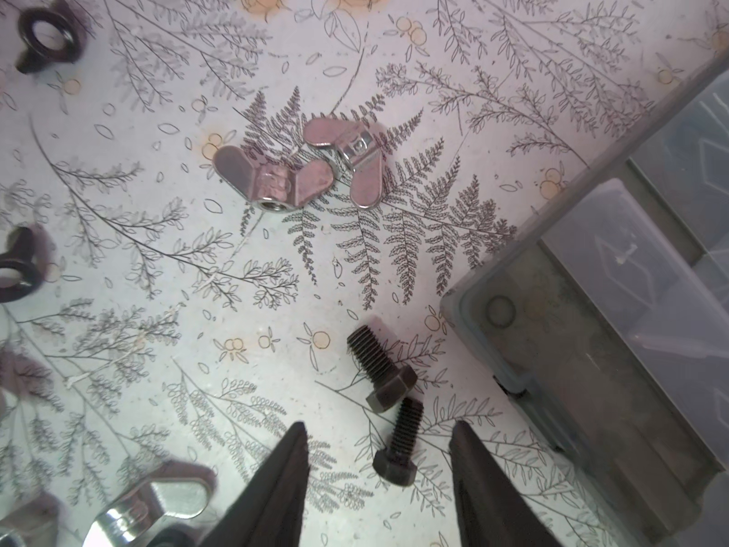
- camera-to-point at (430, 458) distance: 15 cm
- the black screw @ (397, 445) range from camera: 14 cm
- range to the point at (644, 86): 16 cm
